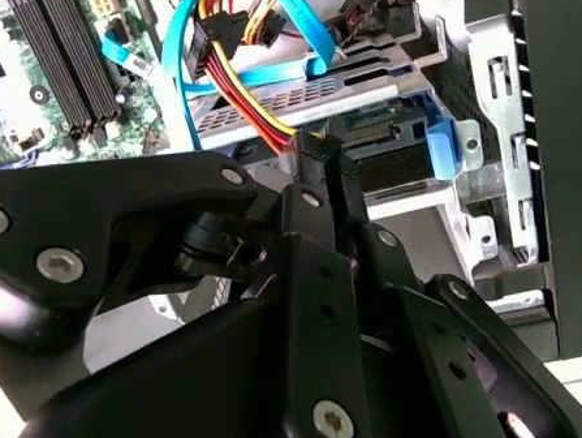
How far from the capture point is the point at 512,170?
0.16 meters

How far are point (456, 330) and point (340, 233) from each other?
0.04 meters

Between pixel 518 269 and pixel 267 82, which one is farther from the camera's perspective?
pixel 267 82

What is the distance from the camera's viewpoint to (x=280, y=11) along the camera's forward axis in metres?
0.27

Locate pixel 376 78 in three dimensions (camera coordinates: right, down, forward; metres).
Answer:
(0.031, -0.051, 0.188)

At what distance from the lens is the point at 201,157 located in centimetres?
11.3

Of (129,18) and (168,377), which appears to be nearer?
(168,377)

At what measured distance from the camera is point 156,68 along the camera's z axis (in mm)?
250

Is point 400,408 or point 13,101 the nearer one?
point 400,408

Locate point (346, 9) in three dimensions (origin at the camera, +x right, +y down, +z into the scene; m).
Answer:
(0.030, -0.113, 0.277)

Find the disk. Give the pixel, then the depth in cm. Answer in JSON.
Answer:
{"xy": [384, 159], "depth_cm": 17.5}

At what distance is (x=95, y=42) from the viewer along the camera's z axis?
0.29m

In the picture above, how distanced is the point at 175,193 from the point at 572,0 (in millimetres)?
111

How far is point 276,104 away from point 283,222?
101mm

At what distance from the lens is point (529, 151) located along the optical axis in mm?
155

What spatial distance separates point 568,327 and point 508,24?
0.10 meters

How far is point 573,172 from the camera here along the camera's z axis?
5.98 inches

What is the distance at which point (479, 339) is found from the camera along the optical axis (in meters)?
0.11
